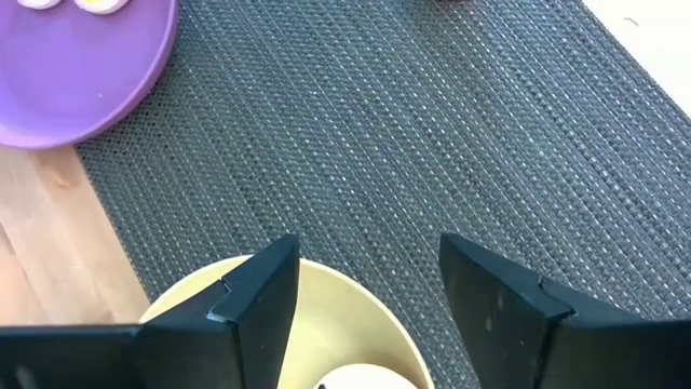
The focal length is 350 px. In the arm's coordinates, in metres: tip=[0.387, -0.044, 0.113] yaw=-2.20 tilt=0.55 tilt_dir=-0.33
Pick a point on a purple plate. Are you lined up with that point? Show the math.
Purple plate: at (82, 58)
Where the gripper would land: (395, 254)
Gap right in the picture ≈ -0.236 m
Gap up in the picture ≈ 0.149 m
Picture right, in the arm's axes = (cos(yaw), sin(yaw)) = (cos(-2.20), sin(-2.20)) = (-0.589, -0.808)
Picture up, in the arm's axes = (-sin(yaw), cos(yaw)) = (0.808, -0.589)
Move = gap right × picture right + gap up × picture up = -0.236 × (-0.589, -0.808) + 0.149 × (0.808, -0.589) = (0.259, 0.103) m
Goal = tip + move = (0.387, -0.044) + (0.259, 0.103) = (0.646, 0.059) m
Distance to move = √(0.259² + 0.103²) = 0.279 m
Lined up (within 0.02 m)? 0.279 ≥ 0.02, so no
